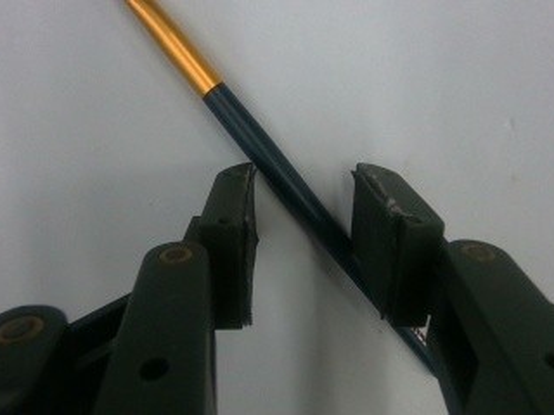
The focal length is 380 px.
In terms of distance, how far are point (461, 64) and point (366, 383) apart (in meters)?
0.100

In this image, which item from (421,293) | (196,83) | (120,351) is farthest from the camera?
(196,83)

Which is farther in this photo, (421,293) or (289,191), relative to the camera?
(289,191)

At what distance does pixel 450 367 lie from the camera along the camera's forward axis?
0.219 feet

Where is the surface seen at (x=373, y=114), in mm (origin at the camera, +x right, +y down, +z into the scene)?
(28, -27, 109)

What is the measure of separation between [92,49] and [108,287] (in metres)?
0.068

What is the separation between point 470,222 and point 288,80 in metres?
0.069

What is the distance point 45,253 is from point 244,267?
0.070m

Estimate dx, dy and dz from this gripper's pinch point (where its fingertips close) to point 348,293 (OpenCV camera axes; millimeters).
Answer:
(13, 19, 1)

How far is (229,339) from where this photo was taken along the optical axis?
4.47 inches

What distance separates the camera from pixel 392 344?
0.380 feet

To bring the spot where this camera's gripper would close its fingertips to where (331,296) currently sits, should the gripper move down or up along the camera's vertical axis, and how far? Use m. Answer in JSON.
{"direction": "down", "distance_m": 0.020}

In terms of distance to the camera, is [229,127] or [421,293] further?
[229,127]

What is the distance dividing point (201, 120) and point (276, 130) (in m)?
0.021

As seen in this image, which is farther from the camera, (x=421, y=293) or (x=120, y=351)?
(x=421, y=293)

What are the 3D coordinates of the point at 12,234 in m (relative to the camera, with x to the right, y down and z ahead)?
(-0.076, 0.008, 0.108)

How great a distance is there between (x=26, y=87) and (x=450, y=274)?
117mm

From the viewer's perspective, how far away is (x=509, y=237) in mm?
114

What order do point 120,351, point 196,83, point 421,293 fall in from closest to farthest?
point 120,351
point 421,293
point 196,83

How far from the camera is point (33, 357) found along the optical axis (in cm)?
5.1

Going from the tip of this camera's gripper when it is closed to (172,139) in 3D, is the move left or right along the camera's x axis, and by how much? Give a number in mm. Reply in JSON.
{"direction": "left", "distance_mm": 39}

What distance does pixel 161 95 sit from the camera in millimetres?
106

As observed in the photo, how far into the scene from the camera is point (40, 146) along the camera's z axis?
0.348 ft

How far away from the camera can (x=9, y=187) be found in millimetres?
107

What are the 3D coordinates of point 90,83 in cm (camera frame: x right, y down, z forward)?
(-5.2, -3.5, 10.5)

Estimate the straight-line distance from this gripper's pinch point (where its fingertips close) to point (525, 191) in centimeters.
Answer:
6.7

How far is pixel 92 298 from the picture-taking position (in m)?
0.111
